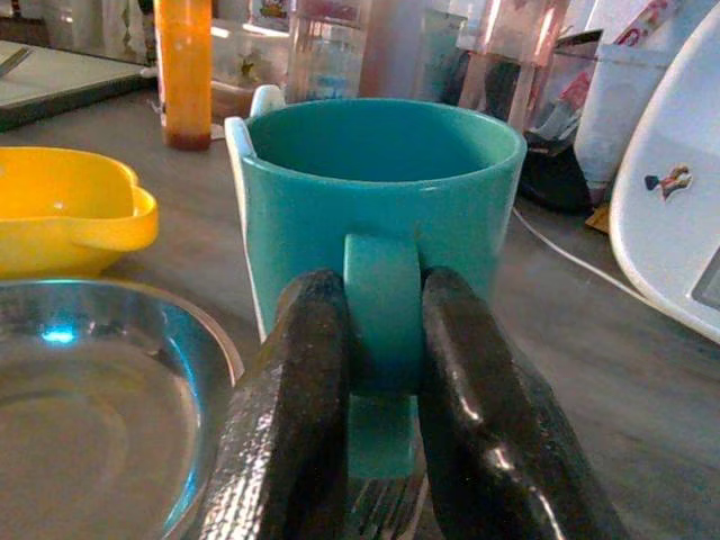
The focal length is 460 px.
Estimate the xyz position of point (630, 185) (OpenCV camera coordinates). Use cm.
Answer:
(19.2, -5.5, 32.0)

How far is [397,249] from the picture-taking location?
0.09m

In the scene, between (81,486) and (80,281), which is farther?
(80,281)

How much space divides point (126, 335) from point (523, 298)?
0.25 meters

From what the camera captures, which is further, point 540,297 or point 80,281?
point 540,297

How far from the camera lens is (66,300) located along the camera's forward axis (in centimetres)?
20.5

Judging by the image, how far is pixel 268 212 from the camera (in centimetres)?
11.0

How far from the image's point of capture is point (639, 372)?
0.862 ft

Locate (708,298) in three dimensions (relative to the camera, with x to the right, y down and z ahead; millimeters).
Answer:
(215, 22, 278)

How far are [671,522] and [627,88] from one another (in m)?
0.41

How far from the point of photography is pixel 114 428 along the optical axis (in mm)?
175

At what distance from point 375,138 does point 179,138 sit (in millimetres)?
361

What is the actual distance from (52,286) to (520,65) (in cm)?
41.8

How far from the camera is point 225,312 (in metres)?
0.25

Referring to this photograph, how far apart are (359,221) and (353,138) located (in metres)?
0.08

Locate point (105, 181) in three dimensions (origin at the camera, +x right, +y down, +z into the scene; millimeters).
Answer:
(-151, -48, 274)

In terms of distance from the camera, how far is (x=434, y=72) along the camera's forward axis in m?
0.59

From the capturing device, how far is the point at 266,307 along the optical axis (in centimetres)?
13.2

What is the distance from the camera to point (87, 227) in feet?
0.69

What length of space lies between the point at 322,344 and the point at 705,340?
13.21 inches

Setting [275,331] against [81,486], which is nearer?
[275,331]

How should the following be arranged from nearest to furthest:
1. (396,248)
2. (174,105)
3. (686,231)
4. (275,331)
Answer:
(275,331) → (396,248) → (686,231) → (174,105)

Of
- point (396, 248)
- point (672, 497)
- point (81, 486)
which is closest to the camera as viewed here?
point (396, 248)
